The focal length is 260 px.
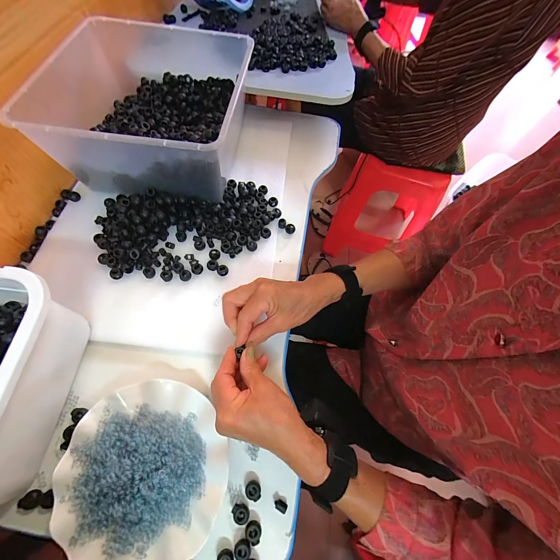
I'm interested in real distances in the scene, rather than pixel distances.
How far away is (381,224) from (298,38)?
884mm

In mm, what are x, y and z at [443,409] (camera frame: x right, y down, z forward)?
(180, 143, 289)

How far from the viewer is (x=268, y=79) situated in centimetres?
56.9

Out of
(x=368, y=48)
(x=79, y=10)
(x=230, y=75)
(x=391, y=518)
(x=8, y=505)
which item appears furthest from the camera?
(x=368, y=48)

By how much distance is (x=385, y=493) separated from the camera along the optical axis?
0.26 metres

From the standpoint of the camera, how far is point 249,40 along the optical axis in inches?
17.89

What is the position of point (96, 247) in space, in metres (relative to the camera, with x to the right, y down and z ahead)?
(-0.295, -0.053, 0.421)

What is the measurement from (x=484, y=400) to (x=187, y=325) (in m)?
0.36

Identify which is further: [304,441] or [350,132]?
[350,132]

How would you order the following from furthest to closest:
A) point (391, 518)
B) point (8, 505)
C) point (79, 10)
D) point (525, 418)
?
point (79, 10)
point (8, 505)
point (391, 518)
point (525, 418)

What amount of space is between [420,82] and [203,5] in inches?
23.26

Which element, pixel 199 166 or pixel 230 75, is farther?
pixel 230 75

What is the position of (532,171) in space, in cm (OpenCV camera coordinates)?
(24.3, -10.4, 25.2)

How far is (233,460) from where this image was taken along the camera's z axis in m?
0.32

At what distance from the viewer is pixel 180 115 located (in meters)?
0.53

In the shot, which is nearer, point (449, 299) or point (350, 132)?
point (449, 299)

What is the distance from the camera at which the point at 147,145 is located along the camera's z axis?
34.7cm

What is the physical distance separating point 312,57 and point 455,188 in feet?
3.12

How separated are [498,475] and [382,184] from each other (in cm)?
80.5

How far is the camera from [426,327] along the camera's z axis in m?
0.33

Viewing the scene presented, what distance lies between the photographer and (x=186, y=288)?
0.41 m

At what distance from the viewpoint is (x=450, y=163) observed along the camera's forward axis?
78.4cm
